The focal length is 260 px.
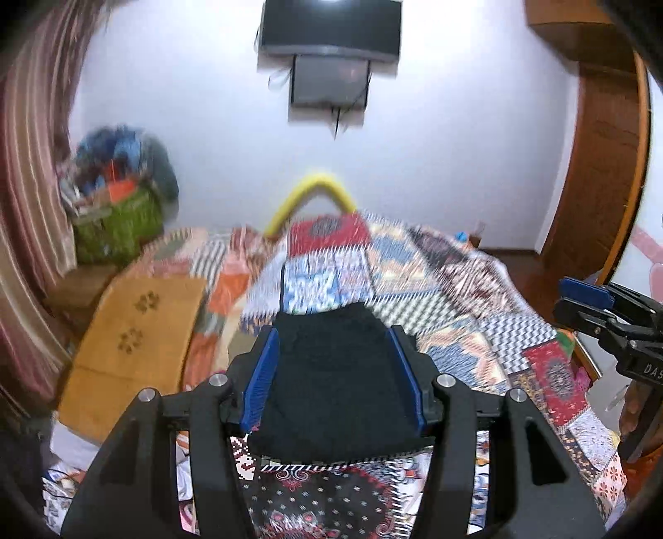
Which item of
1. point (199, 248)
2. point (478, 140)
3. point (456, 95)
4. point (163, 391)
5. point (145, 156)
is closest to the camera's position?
point (163, 391)

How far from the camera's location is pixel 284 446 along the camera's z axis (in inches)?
10.21

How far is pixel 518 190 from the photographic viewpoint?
1.570m

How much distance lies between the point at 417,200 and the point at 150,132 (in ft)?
5.671

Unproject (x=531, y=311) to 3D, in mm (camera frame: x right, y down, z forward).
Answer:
(532, 118, 524)

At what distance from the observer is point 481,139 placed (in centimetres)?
132.7

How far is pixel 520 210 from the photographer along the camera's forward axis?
5.505 ft

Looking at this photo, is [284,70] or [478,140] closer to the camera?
[284,70]

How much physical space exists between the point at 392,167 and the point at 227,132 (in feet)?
3.191

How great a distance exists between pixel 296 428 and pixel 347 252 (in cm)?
47.4

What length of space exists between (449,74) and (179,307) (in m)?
1.742

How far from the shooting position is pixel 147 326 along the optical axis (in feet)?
1.632

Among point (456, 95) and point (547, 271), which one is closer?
point (456, 95)

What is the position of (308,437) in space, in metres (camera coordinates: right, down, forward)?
(-0.030, 0.216, 0.273)

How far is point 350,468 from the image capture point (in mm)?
268

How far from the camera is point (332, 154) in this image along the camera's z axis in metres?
1.339

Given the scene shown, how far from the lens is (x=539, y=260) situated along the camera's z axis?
1.851 m

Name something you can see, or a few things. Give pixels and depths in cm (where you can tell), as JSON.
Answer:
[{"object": "dark folded pants", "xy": [335, 393], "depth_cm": 31.9}, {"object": "screen", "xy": [331, 25]}, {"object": "wooden board", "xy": [137, 331], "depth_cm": 47.5}, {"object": "wooden door", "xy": [600, 165]}, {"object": "green bag", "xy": [116, 224], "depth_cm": 91.7}, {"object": "patchwork quilt", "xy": [476, 331], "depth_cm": 45.2}]
